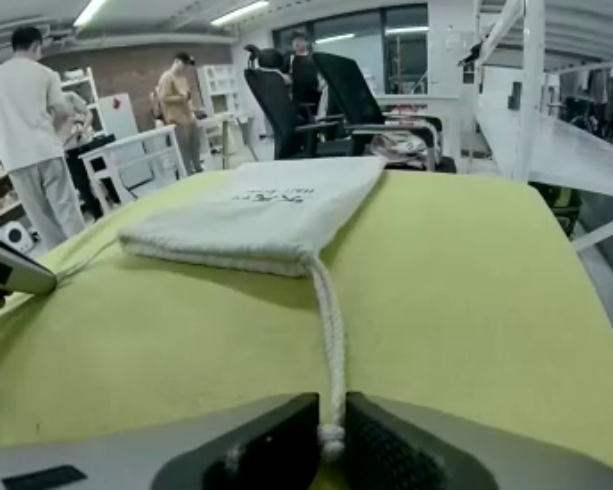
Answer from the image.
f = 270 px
The depth of the spot at pixel <506, 205> is 238mm.
In camera coordinates, the spot at pixel <496, 416> has a depth of 81mm.
Between the spot at pixel <179, 111> and the spot at pixel <432, 371>, the one that lies farther from the camera is the spot at pixel <179, 111>.
